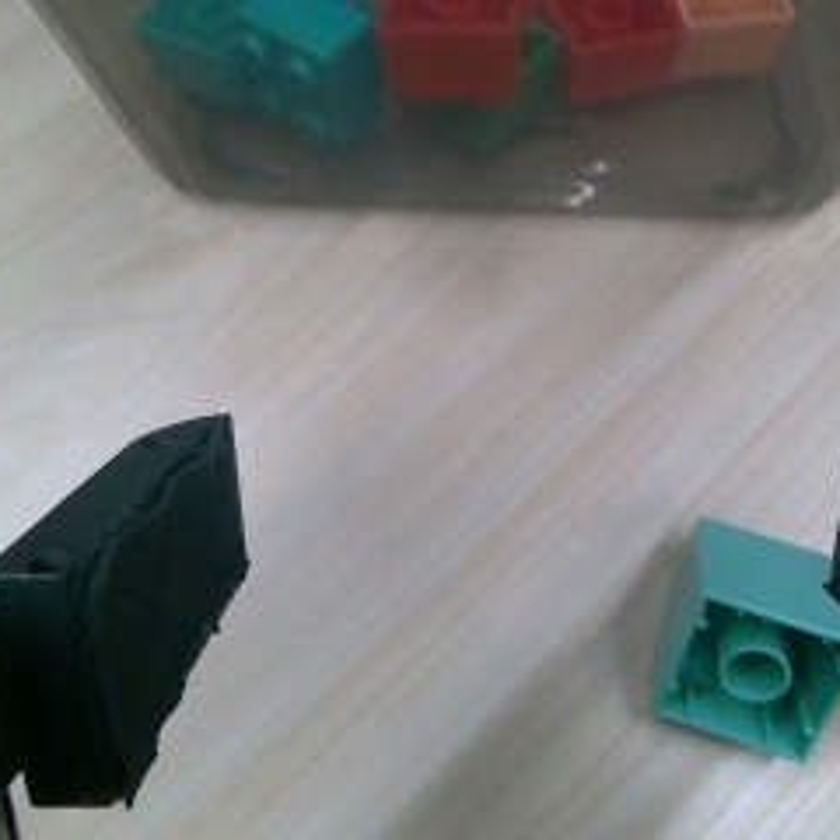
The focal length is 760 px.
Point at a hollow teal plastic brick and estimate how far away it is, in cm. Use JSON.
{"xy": [764, 645], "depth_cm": 14.3}
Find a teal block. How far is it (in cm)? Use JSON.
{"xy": [299, 50], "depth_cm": 15.7}
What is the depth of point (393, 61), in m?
0.158
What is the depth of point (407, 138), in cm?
18.1
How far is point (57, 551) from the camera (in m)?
0.067
